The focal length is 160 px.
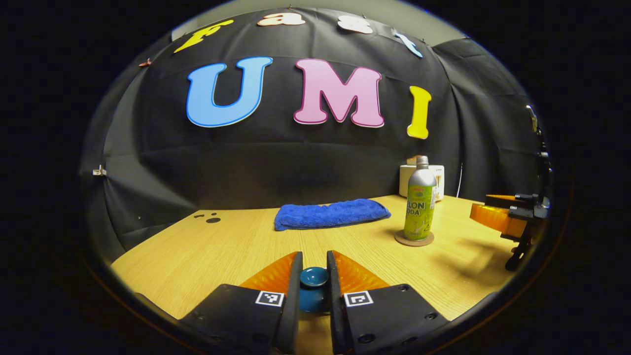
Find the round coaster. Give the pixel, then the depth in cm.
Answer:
(414, 243), 24.8 cm

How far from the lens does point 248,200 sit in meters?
0.584

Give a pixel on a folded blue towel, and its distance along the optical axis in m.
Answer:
[331,213], 0.480 m

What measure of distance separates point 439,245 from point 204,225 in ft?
2.117

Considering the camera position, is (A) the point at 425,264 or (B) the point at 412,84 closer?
(A) the point at 425,264

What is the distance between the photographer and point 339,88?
0.499m

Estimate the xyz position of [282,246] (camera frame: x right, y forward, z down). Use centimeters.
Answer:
(-7.1, 32.0, 16.6)

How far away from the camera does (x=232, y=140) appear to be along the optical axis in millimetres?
485

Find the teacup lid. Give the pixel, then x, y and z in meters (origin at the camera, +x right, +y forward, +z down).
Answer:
(314, 277), at (0.000, 0.099, 0.083)

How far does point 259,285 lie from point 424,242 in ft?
1.036

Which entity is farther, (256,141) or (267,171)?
(267,171)

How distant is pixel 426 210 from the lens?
0.237 meters

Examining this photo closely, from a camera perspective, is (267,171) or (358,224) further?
(267,171)

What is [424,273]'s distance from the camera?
15.4 cm

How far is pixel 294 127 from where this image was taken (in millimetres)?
527

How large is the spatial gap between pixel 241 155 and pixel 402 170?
68.6 centimetres

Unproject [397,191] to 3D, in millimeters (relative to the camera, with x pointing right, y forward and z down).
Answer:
(411, 705, 56)

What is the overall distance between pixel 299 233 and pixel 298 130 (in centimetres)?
38.8

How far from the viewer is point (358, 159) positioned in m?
0.623

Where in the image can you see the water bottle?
(420, 204)

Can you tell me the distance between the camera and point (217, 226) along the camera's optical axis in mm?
418
